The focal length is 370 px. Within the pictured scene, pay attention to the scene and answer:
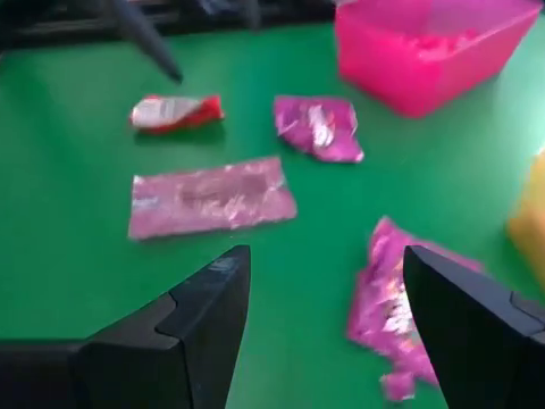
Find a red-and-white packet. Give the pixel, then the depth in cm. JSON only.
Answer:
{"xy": [175, 109], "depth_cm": 32.0}

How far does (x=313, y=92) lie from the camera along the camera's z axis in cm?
36.5

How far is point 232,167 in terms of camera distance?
0.29 m

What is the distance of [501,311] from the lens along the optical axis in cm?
6.5

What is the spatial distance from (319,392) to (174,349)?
0.15m

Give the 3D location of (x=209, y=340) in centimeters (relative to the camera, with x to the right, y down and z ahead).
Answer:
(-1.1, 2.5, 6.9)

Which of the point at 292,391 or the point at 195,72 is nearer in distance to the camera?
the point at 292,391

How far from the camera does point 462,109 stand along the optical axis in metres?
0.34

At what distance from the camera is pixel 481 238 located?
244mm

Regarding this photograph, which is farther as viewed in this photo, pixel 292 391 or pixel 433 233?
pixel 433 233

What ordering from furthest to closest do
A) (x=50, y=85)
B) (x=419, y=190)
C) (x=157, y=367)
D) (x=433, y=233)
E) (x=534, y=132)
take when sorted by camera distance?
(x=50, y=85) → (x=534, y=132) → (x=419, y=190) → (x=433, y=233) → (x=157, y=367)

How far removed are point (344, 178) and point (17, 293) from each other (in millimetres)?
226

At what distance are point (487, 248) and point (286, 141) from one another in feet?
0.57

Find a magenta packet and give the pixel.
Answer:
(400,307)

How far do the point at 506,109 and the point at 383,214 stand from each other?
197 mm

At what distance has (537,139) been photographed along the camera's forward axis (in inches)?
12.27

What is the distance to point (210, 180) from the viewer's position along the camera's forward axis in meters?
0.28

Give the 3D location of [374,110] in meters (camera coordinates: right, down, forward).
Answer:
(0.096, -0.089, 0.343)

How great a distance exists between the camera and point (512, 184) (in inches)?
10.86
